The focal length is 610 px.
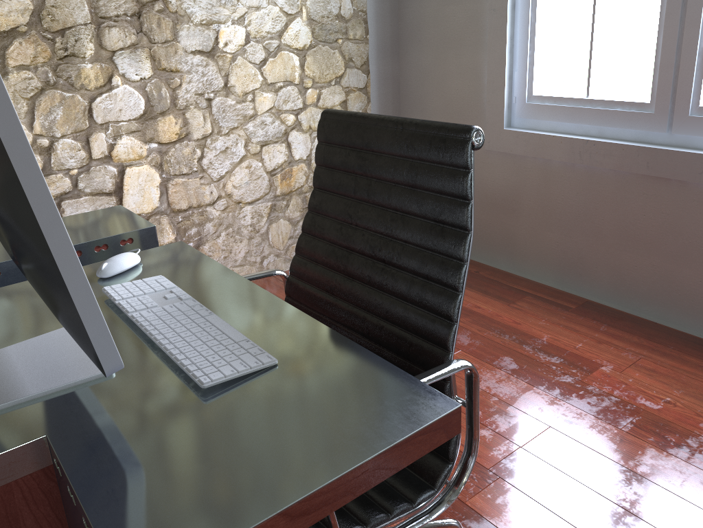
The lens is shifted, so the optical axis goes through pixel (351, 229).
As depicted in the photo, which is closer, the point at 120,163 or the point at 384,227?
the point at 384,227

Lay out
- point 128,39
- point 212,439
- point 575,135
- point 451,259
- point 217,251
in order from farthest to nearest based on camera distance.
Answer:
point 217,251 → point 575,135 → point 128,39 → point 451,259 → point 212,439

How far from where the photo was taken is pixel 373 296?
1171 millimetres

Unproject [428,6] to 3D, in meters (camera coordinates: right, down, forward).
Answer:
(0.39, -1.13, 3.09)

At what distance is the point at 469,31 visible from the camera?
2918mm

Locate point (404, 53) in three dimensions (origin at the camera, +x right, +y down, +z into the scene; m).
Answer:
(0.29, -0.96, 3.30)

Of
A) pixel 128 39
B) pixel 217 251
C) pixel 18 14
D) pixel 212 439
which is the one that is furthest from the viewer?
pixel 217 251

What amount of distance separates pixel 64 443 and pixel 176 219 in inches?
81.3

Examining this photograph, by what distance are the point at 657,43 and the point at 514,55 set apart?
0.67 m

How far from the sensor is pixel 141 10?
2.43 metres

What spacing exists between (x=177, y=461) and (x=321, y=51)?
101 inches

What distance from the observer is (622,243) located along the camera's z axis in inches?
100

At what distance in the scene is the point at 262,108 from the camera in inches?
113

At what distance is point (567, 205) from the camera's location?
2717mm

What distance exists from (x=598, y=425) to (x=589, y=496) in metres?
0.31

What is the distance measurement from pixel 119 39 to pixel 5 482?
203cm

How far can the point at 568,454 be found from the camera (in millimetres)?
1738

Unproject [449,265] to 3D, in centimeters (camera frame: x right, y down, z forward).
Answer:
(17, 6, 104)

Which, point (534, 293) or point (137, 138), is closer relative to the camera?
point (137, 138)

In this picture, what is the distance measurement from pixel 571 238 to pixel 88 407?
2.37 meters

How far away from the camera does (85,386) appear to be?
846mm

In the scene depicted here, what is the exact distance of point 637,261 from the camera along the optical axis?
8.25 feet

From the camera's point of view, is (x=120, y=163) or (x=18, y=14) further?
(x=120, y=163)
